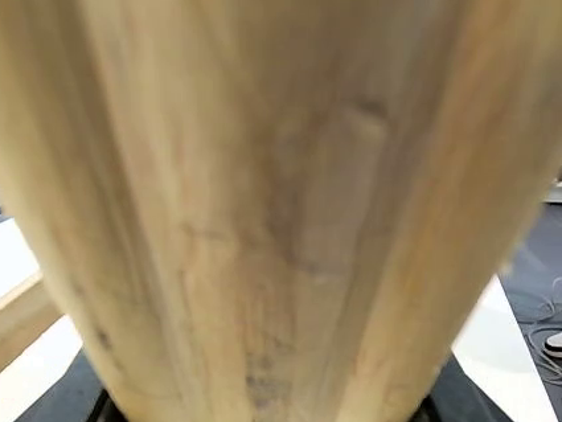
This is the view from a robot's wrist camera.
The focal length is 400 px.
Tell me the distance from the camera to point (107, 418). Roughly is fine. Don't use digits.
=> Fifty-nine millimetres.
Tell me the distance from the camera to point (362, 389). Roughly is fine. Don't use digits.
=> Fifty-five millimetres.
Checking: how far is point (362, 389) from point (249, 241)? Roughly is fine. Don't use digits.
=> Twenty-nine millimetres.
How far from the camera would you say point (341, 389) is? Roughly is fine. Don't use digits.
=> Fifty-five millimetres.
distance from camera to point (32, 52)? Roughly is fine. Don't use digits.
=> Forty millimetres.
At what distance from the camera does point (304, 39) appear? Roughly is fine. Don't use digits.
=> Thirty-eight millimetres.
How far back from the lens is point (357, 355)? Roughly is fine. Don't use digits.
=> Fifty-three millimetres.
